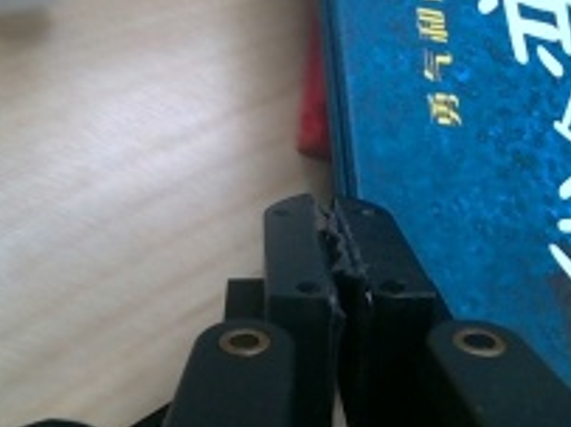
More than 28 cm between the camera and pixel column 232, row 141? no
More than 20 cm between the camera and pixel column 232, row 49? no
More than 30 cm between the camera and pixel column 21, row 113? no
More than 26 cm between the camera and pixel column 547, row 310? no
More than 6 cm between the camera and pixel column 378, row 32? yes
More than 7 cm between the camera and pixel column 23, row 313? yes
